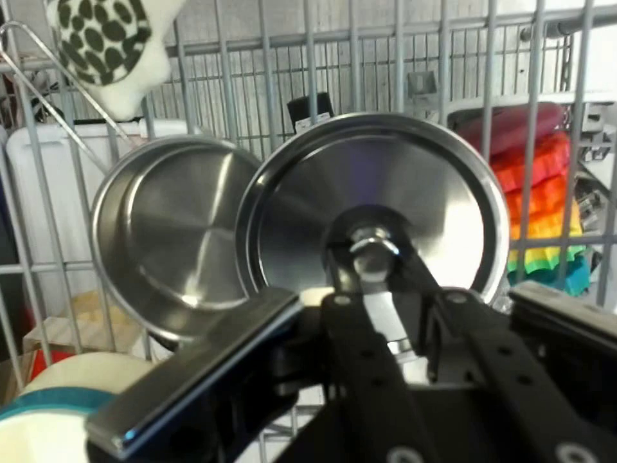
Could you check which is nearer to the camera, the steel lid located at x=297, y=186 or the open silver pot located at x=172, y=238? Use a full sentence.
Comparing the steel lid located at x=297, y=186 with the open silver pot located at x=172, y=238, the nearer to the camera is the steel lid.
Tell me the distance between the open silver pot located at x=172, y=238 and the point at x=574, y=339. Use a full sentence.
From the open silver pot located at x=172, y=238 to the point at x=574, y=339 it is 16.3 cm.
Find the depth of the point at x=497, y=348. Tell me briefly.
The depth at the point at x=497, y=348 is 10.1 cm.
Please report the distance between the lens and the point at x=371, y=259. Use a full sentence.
The range from the camera to the point at x=371, y=259 is 16.5 cm.
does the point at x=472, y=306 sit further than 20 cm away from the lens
no
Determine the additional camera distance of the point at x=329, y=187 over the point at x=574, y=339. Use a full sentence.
Depth-wise, the point at x=329, y=187 exceeds the point at x=574, y=339 by 6.9 cm.
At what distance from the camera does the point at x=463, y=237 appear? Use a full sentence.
The distance from the camera to the point at x=463, y=237 comes out to 18.0 cm.
